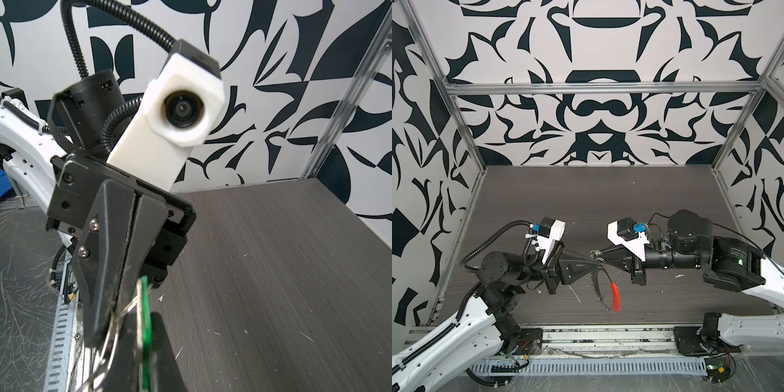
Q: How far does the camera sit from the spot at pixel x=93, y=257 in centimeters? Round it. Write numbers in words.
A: Thirteen centimetres
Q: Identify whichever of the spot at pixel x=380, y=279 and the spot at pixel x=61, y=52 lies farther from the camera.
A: The spot at pixel x=380, y=279
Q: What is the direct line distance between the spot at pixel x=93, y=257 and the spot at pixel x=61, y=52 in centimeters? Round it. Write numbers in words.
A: Fifty-three centimetres
